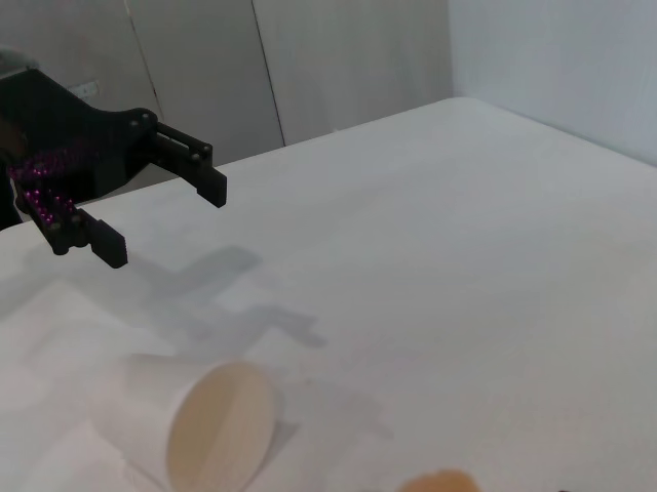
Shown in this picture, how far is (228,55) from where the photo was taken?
1.829m

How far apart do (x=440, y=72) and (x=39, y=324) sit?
0.856 metres

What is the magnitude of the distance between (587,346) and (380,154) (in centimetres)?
37.0

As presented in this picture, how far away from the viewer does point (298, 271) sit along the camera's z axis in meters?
0.508

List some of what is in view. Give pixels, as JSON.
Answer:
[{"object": "stain", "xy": [435, 482]}]

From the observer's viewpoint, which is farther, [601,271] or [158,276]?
[158,276]

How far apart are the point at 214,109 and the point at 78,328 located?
149.4cm

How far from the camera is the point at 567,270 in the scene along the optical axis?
0.456 meters

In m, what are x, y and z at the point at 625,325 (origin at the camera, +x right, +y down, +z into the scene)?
(0.183, 0.049, 0.396)

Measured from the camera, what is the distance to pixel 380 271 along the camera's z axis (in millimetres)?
490

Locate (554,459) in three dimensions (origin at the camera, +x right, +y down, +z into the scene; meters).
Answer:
(0.111, 0.107, 0.317)

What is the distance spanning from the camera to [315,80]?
1635 mm

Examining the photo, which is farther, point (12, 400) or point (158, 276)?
point (158, 276)

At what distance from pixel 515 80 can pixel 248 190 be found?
32.3cm

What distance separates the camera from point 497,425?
0.341m

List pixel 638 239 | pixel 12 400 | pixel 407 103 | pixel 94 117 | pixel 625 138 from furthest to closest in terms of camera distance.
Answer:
pixel 407 103, pixel 625 138, pixel 638 239, pixel 12 400, pixel 94 117

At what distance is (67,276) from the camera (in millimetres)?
554

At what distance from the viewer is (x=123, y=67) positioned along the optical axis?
1762 mm
